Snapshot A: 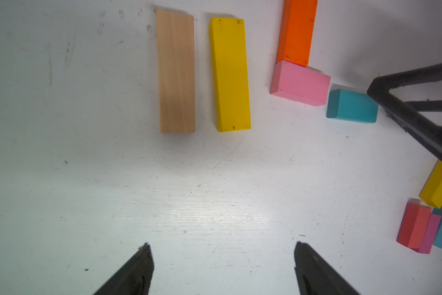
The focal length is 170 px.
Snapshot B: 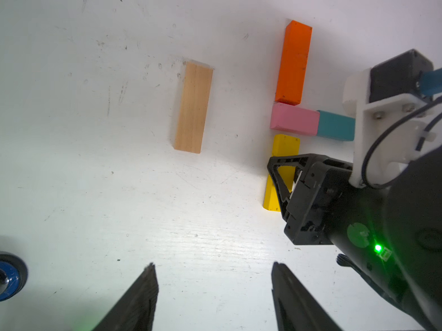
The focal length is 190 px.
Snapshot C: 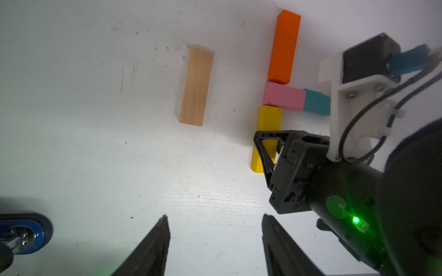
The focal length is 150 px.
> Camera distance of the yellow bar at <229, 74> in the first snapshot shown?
15.5 centimetres
